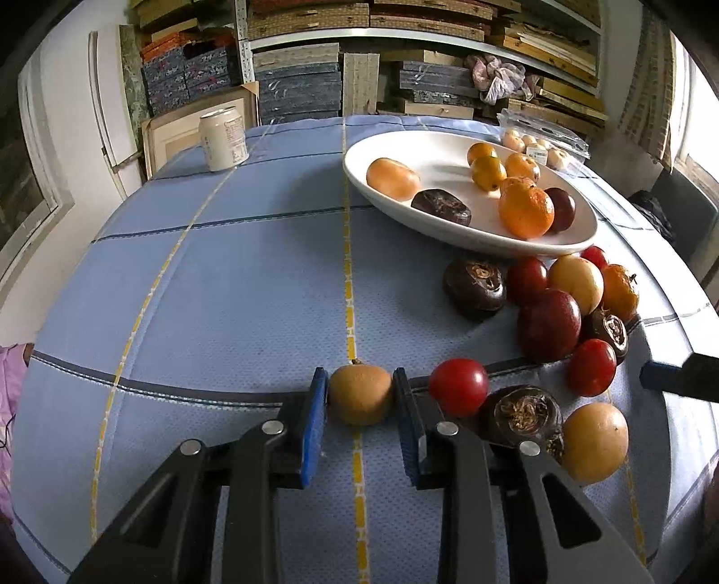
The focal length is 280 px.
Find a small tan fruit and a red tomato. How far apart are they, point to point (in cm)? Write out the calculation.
Small tan fruit: pixel (360, 394), depth ~ 10.7 cm
Red tomato: pixel (459, 387), depth ~ 10.8 cm
Gap across the image ~ 4.2 cm
Depth gap = 10.8 - 10.7 = 0.1 cm
Straight-line distance = sqrt(gap across the image**2 + depth gap**2) = sqrt(4.2**2 + 0.1**2) = 4.2 cm
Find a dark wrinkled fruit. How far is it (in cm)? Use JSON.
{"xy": [524, 416], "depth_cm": 9.7}
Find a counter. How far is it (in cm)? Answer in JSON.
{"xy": [234, 288], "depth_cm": 17.5}
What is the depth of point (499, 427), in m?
0.10
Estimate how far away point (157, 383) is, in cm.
12.7
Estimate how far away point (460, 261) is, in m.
0.16
